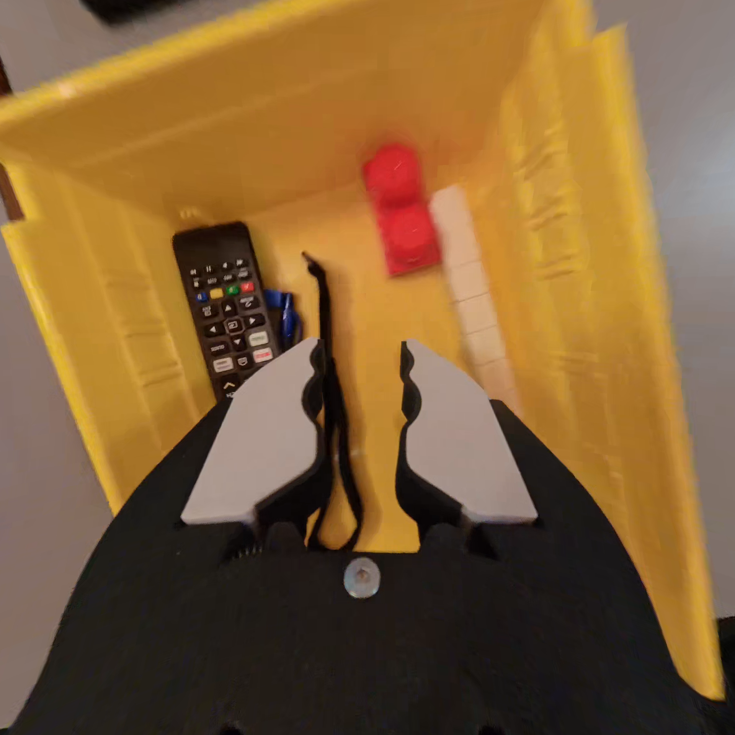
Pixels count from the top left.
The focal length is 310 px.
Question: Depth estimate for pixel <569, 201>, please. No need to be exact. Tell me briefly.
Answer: 12 centimetres, roughly.

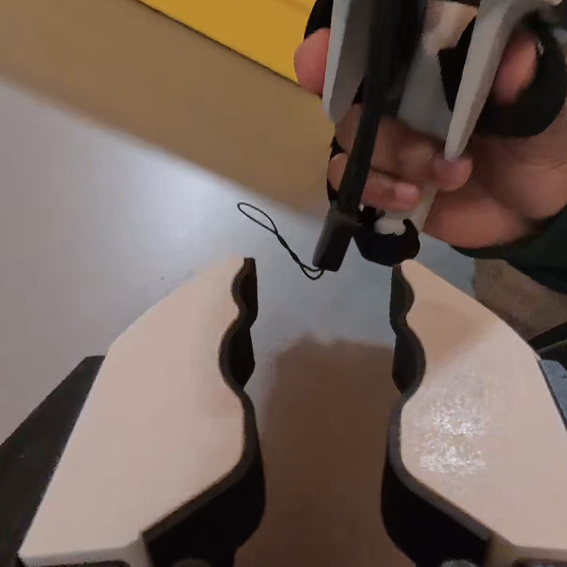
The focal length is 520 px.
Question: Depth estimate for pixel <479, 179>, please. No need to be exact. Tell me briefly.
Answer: 23 centimetres, roughly.

